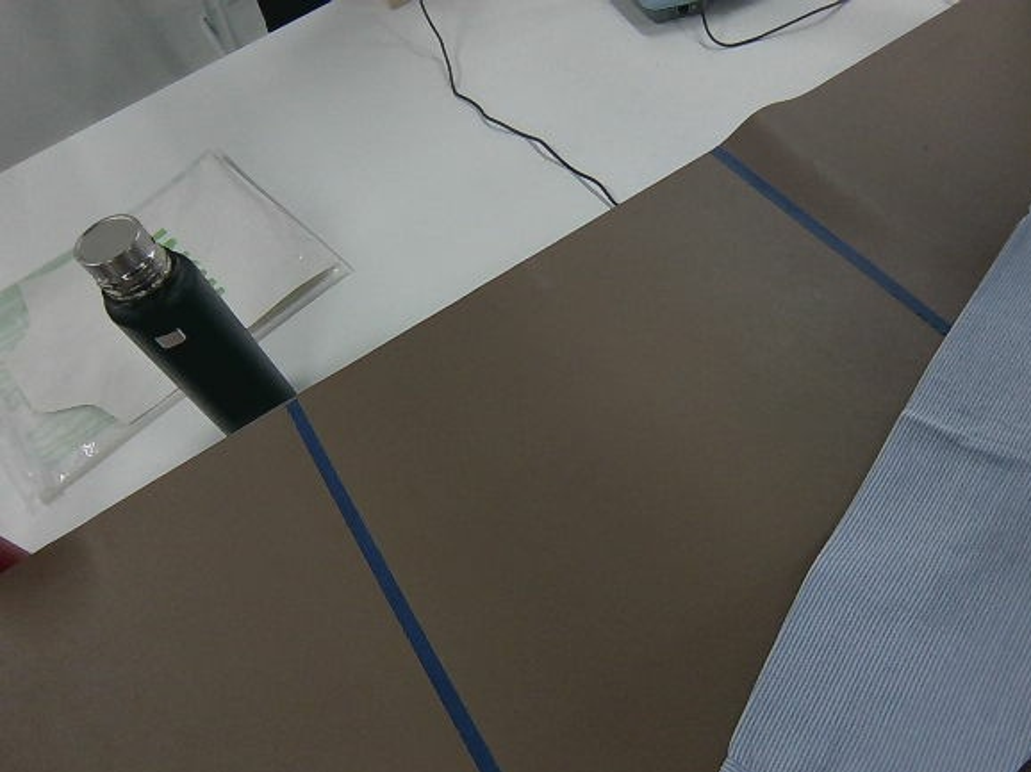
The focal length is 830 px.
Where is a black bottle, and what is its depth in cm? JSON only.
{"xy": [161, 298], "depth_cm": 58.6}
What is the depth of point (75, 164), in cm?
101.0
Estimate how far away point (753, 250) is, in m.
0.628
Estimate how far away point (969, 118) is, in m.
0.663
